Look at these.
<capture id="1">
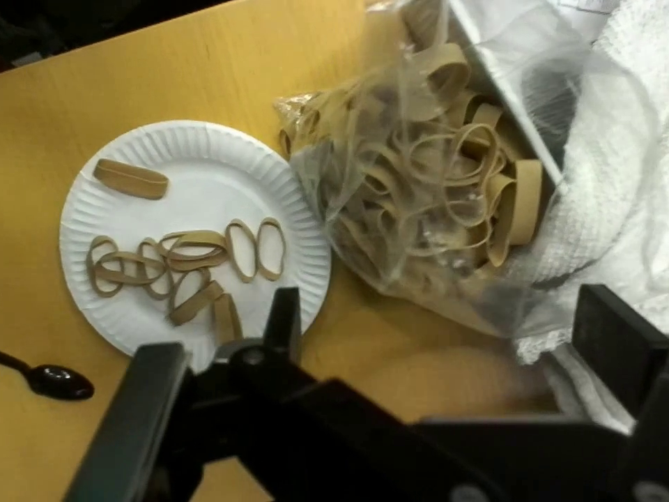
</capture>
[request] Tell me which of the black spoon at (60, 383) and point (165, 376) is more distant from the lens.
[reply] The black spoon at (60, 383)
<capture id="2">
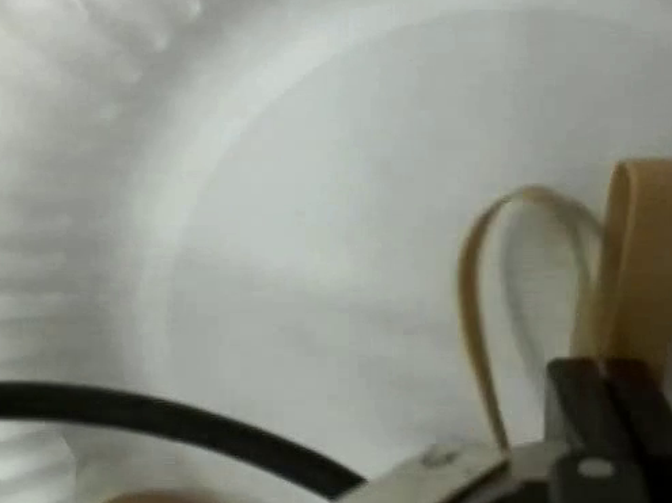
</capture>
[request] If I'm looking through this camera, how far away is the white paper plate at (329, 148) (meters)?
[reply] 0.18 metres
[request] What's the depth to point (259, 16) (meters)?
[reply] 0.17 metres
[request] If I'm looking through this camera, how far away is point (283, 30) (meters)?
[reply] 0.17 metres
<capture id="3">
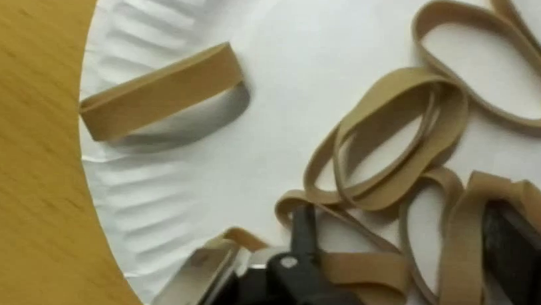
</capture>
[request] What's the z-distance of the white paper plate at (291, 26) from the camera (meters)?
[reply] 0.16 metres
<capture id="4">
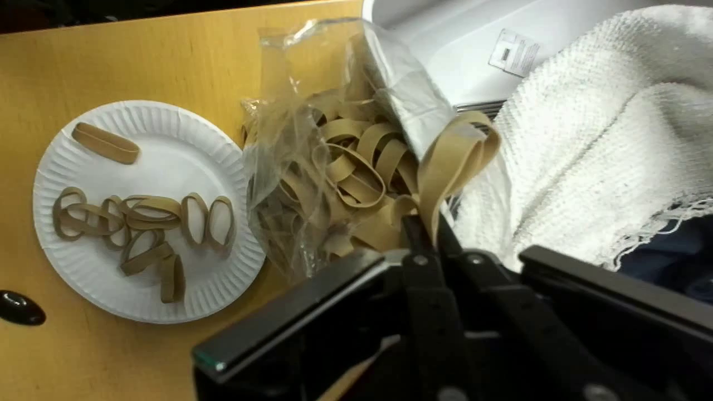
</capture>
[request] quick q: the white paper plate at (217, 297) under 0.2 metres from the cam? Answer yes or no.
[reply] No
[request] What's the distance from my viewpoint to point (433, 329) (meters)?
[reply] 0.09 metres
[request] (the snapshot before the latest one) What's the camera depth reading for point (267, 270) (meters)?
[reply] 0.12 metres
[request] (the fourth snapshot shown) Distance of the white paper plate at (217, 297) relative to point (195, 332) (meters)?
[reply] 0.06 metres
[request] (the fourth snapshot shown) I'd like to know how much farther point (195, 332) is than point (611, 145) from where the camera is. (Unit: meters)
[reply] 0.13 metres
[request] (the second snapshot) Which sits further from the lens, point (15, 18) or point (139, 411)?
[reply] Point (139, 411)
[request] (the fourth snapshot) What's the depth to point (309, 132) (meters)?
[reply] 0.25 metres
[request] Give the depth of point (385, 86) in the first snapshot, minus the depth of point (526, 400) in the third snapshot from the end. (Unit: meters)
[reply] 0.08 metres
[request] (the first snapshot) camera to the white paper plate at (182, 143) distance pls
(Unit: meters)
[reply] 0.41 metres
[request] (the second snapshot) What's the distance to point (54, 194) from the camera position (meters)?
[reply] 0.18 metres
